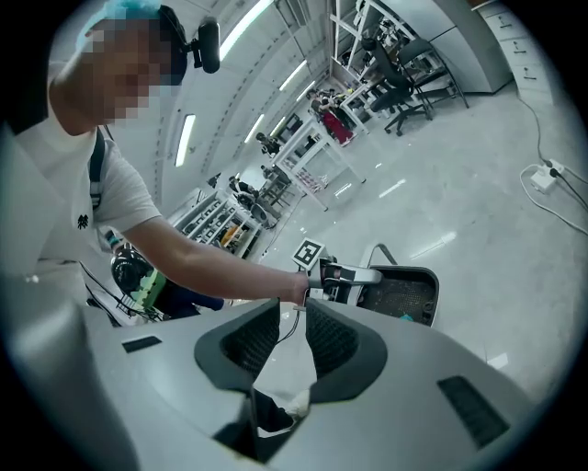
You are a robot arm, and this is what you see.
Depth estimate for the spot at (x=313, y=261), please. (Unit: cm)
26.9 cm.
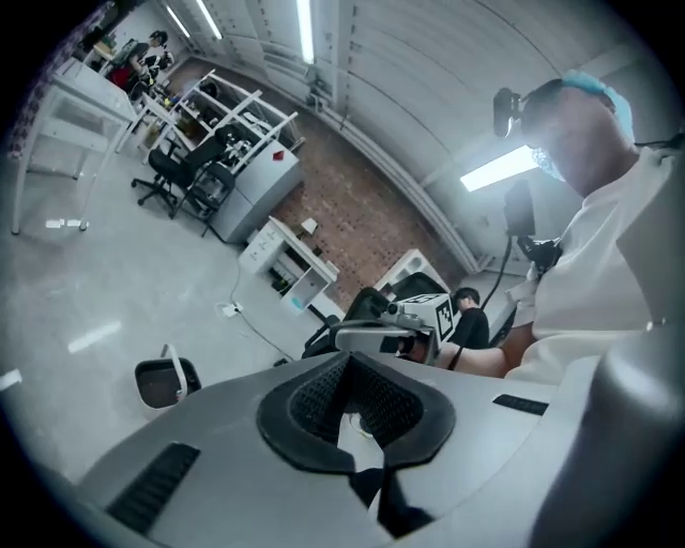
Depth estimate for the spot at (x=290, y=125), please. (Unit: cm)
167.8 cm.
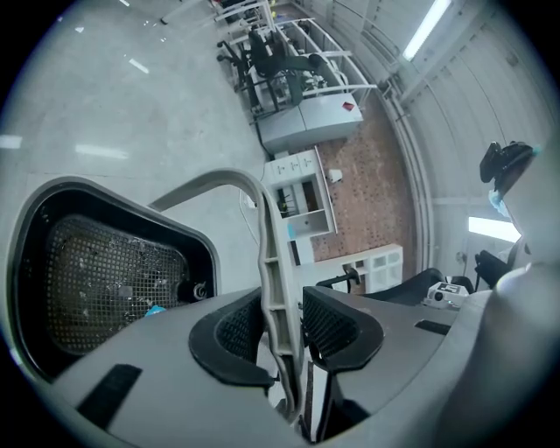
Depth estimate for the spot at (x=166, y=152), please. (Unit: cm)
31.8 cm.
